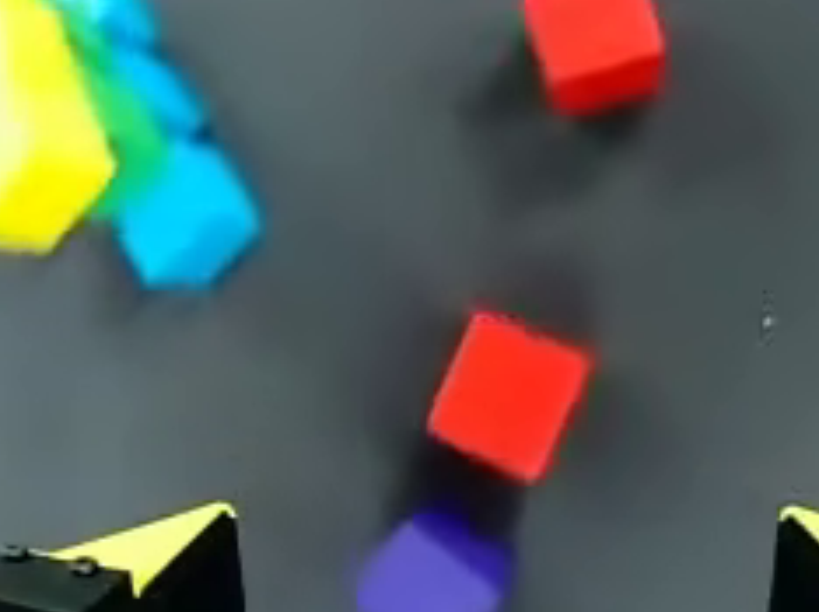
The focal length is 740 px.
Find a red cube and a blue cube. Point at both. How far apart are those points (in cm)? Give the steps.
Red cube: at (589, 8), depth ~ 17.9 cm
Blue cube: at (194, 218), depth ~ 19.4 cm
Gap in the image plane ~ 12.0 cm
Depth gap = 19.4 - 17.9 = 1.5 cm
Distance = sqrt(gap in the image plane**2 + depth gap**2) = sqrt(12.0**2 + 1.5**2) = 12.1 cm
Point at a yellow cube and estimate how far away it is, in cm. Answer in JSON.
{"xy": [22, 155], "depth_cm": 13.8}
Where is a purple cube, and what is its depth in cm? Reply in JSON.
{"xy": [435, 585], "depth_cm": 17.1}
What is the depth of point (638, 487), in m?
0.193
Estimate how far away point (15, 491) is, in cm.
23.3
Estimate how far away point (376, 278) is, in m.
0.213
